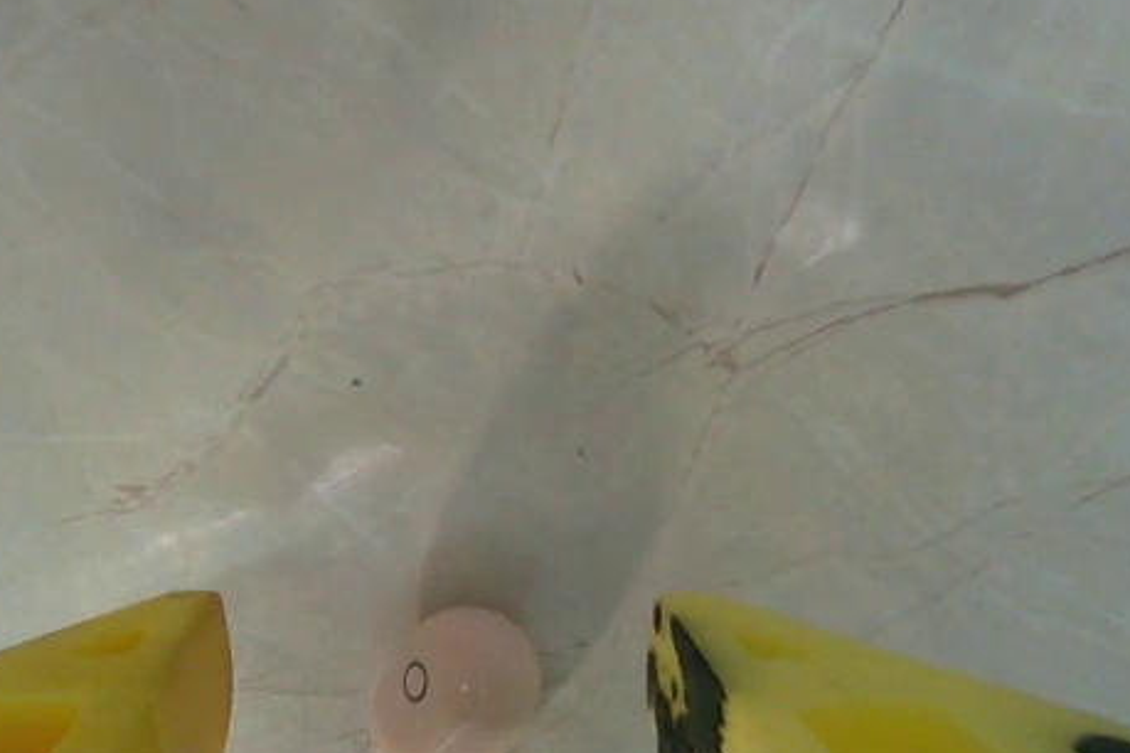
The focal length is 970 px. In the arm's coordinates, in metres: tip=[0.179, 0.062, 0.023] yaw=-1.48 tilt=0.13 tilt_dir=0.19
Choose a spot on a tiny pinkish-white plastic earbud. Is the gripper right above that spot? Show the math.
Tiny pinkish-white plastic earbud: pixel (454, 700)
Where the gripper would land: (440, 546)
Offset right in the image ≈ 0.002 m
Offset up in the image ≈ -0.014 m
Image right, in the arm's axes = (cos(yaw), sin(yaw)) = (cos(-1.48), sin(-1.48)) = (0.091, -0.996)
Image up, in the arm's axes = (-sin(yaw), cos(yaw)) = (0.996, 0.091)
Move = offset right · image right + offset up · image up = 0.002 · (0.091, -0.996) + (-0.014) · (0.996, 0.091) = (-0.014, -0.003) m
New position = tip + move = (0.179, 0.062) + (-0.014, -0.003) = (0.165, 0.059) m
Length of the move = √((-0.014)² + (-0.003)²) = 0.014 m
Lined up (within 0.02 m)? 0.014 < 0.02, so yes
